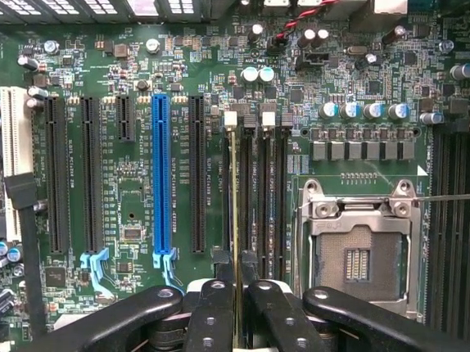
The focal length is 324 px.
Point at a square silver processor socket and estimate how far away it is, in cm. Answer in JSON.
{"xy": [358, 253], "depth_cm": 19.4}
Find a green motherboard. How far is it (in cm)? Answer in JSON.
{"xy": [141, 205], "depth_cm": 19.4}
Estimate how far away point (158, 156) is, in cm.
18.4
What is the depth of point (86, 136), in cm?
18.3
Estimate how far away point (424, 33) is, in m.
0.19
